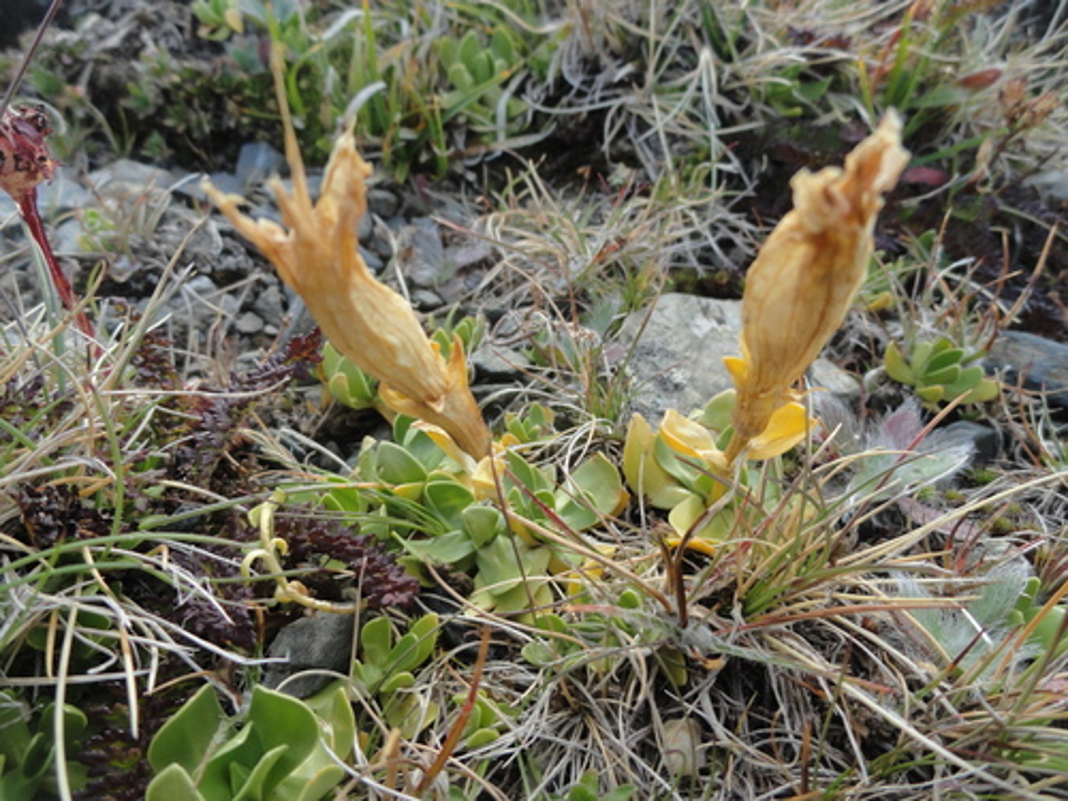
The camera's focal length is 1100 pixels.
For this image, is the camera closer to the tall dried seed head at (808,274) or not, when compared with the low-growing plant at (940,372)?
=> yes
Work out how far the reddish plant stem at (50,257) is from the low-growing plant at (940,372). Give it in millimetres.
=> 148 mm
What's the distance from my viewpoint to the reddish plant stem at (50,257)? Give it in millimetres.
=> 159 mm
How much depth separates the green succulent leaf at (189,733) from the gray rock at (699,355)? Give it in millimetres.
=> 66 mm
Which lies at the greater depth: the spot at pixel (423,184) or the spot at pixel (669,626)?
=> the spot at pixel (423,184)
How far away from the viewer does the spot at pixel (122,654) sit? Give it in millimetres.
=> 140 mm
